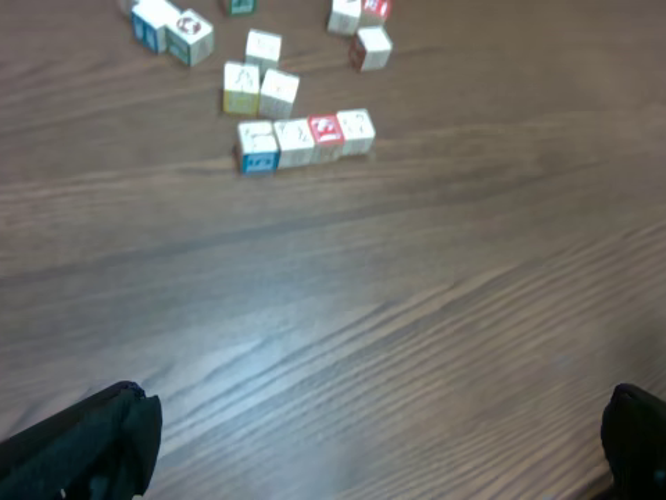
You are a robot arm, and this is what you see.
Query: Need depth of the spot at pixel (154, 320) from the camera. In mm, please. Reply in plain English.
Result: Approximately 334 millimeters.
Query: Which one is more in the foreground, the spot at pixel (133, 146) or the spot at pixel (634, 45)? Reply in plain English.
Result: Looks like the spot at pixel (133, 146).
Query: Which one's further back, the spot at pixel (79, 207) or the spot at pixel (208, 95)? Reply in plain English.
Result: Looks like the spot at pixel (208, 95).
